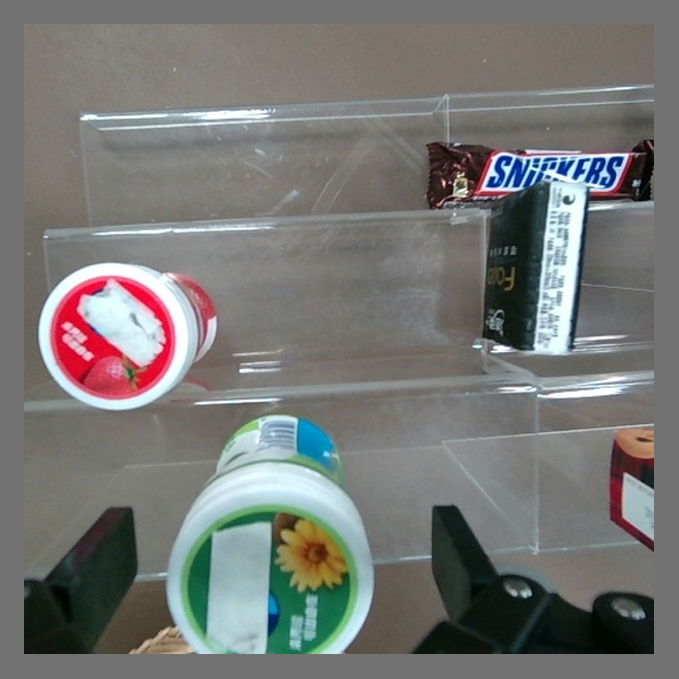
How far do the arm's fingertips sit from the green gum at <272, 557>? 1 inch
